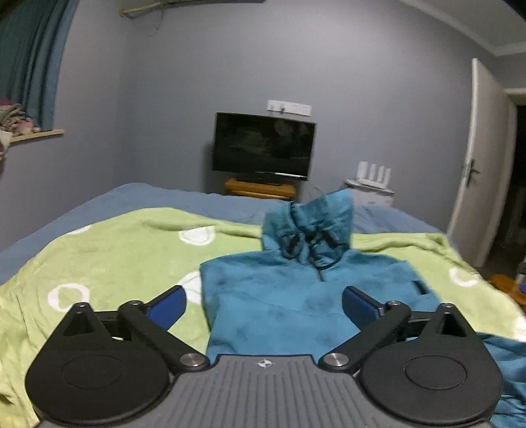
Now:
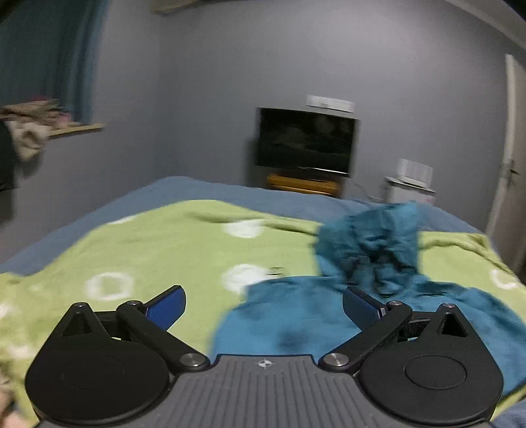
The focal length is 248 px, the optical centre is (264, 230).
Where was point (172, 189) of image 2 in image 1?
[132, 196]
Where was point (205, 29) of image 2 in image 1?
[168, 35]
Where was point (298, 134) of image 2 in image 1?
[253, 140]
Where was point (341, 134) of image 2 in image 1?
[300, 138]
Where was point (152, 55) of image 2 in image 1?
[115, 60]
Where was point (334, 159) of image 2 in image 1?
[293, 163]
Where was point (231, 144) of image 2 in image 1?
[188, 151]
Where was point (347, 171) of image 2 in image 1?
[306, 175]
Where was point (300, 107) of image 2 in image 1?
[256, 114]
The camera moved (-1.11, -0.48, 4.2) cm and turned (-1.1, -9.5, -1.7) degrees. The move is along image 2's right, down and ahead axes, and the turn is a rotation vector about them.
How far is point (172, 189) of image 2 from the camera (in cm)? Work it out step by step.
Same point in image 1: (132, 196)
Lens distortion: too large to triangulate
Depth ≈ 103.1 cm
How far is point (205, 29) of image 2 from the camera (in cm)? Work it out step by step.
Same point in image 1: (168, 35)
Lens distortion: too large to triangulate
Depth ≈ 173.7 cm
